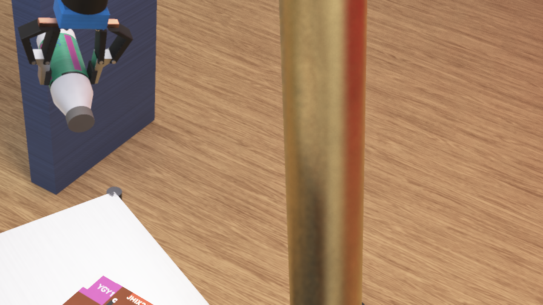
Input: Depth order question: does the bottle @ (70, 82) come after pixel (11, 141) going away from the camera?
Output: No.
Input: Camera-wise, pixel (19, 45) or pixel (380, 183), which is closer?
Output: Pixel (19, 45).
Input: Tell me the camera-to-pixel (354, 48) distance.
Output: 0.50 m.
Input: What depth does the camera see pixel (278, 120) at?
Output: 2.24 m.
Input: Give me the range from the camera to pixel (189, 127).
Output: 2.16 m.
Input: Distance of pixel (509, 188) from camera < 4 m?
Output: Yes.
